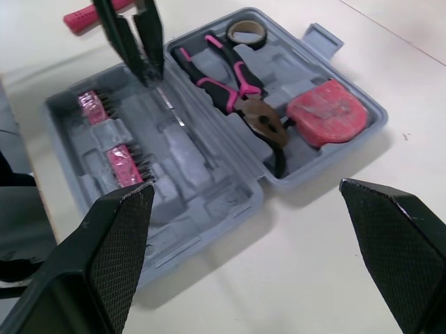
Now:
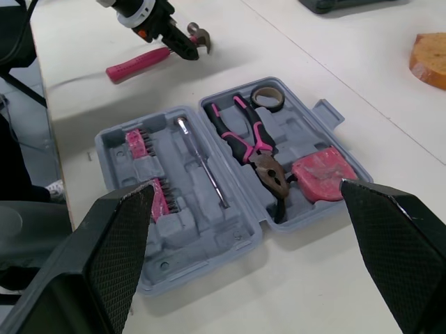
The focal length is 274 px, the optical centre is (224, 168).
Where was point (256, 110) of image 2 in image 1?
[234, 48]
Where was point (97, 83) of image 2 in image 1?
[36, 43]
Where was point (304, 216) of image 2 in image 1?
[310, 165]
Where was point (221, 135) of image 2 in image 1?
[197, 83]
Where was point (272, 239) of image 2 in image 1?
[276, 198]
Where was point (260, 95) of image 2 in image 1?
[238, 32]
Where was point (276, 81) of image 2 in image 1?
[254, 12]
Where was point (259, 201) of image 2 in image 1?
[253, 155]
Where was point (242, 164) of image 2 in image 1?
[226, 114]
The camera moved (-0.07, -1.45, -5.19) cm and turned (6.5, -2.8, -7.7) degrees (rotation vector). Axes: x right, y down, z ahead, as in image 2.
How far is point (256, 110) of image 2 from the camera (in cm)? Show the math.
In image 1: (234, 48)
Lens distortion: small
Without the rotation = (234, 48) rotated by (-6.5, 2.8, 7.7) degrees = (260, 86)
Disparity in y = 86 - 110 = -24 px
Pixels from centre = 86 - 168 = -82 px
Depth = (focal length · move down - pixels from centre · move ahead) / disparity = (274 · (-1.45) - (-82) · (-5.19)) / (-24) = (-397.3 - 425.58) / (-24) = -822.88 / (-24) = 34.3 cm
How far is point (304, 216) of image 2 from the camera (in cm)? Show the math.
In image 1: (310, 165)
Lens distortion: small
Without the rotation = (310, 165) rotated by (-6.5, 2.8, 7.7) degrees = (323, 209)
Disparity in x = 323 - 304 = 19 px
Pixels from centre = 323 - 224 = 99 px
Depth = (focal length · move right - pixels from centre · move ahead) / disparity = (274 · (-0.07) - 99 · (-5.19)) / 19 = (-19.18 - (-513.81)) / 19 = 494.63 / 19 = 26.0 cm
